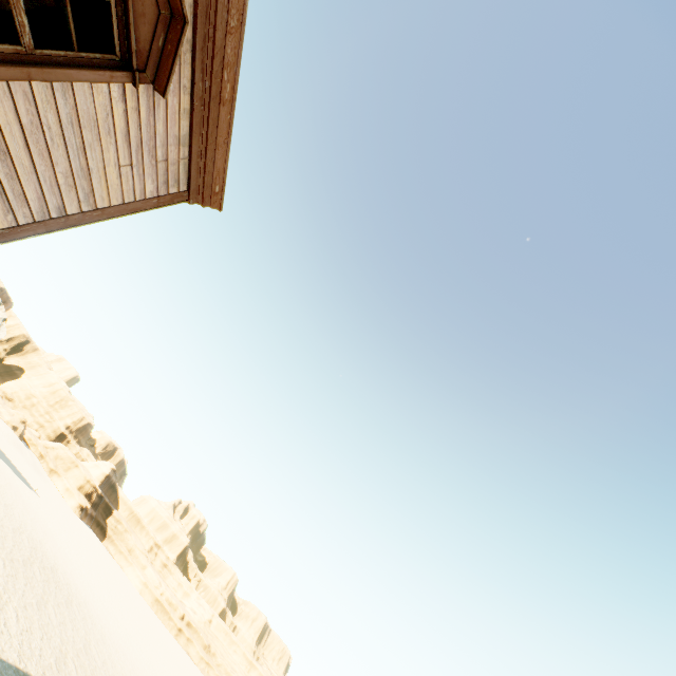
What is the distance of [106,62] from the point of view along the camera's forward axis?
3.30 metres

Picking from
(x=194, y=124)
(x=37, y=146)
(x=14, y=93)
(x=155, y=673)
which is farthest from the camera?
(x=155, y=673)

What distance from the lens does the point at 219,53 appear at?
3.85 m

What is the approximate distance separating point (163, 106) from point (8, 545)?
23.3 m

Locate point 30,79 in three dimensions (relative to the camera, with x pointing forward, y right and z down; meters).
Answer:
(2.93, -2.67, -2.24)

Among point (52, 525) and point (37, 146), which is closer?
point (37, 146)

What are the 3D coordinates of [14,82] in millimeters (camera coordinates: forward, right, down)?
(2893, -2771, -2183)

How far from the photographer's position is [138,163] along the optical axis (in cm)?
419

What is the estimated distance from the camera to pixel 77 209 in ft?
13.2

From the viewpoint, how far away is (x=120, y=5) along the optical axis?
309 cm

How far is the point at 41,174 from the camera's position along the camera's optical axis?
3.51 m

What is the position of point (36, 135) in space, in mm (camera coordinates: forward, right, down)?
(3256, -2905, -1948)

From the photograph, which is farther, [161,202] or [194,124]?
[161,202]

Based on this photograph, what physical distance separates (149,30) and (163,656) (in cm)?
5410

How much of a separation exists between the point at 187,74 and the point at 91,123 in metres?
1.21

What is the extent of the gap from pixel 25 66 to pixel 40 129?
1.73 feet

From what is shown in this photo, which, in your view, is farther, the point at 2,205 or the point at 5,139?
the point at 2,205

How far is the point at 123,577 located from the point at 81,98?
83.2 meters

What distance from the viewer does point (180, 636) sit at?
70688 millimetres

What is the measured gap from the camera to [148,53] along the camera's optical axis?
3453 mm

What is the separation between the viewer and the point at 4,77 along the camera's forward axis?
281cm

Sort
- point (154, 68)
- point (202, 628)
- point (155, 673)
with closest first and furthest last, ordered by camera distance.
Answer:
point (154, 68) < point (155, 673) < point (202, 628)

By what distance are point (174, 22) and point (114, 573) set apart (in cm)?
7299
